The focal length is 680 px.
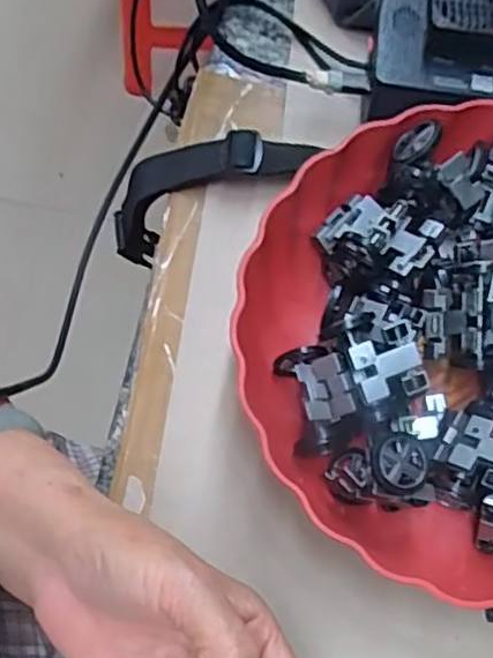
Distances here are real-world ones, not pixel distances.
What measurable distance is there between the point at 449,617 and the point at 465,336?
0.14 meters

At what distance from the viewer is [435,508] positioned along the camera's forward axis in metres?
0.32

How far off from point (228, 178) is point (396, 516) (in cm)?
20.6

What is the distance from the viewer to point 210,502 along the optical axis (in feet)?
1.06

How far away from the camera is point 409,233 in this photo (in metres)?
0.35

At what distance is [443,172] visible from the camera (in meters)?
0.36

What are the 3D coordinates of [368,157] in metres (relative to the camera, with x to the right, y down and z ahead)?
(0.063, -0.081, 0.379)

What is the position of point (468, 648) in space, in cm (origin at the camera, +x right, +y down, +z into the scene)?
(10.4, 14.9, 28.9)

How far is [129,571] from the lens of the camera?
238 millimetres

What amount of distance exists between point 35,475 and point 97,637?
74mm

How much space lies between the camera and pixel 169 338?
37.0 centimetres

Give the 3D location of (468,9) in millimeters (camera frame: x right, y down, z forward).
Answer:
(115, -155, 400)

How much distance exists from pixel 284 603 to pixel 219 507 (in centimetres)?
5.7

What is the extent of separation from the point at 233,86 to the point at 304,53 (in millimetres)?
54

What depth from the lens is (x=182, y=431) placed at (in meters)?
0.34

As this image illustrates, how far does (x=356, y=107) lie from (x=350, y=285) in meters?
0.12

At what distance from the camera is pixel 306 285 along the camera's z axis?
379 millimetres

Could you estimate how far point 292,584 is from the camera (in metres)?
0.31
